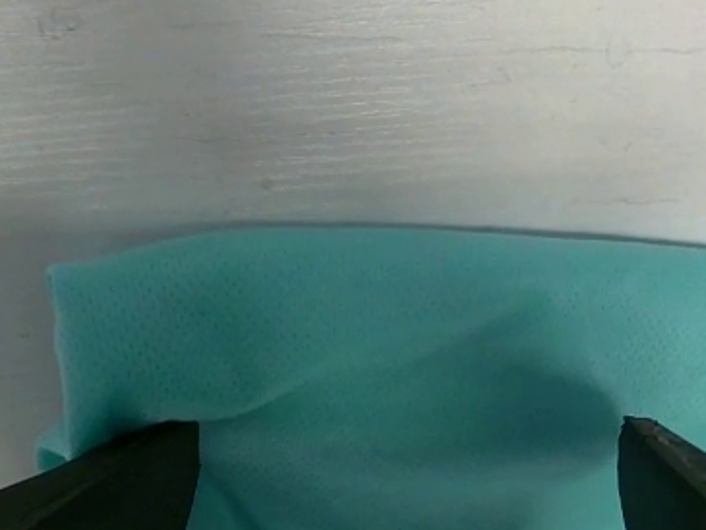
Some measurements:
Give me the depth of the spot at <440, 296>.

about 140 mm

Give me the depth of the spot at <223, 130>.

about 139 mm

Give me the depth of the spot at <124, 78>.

about 133 mm

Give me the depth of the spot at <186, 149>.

about 139 mm

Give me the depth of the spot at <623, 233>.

about 163 mm

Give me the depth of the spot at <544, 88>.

about 148 mm

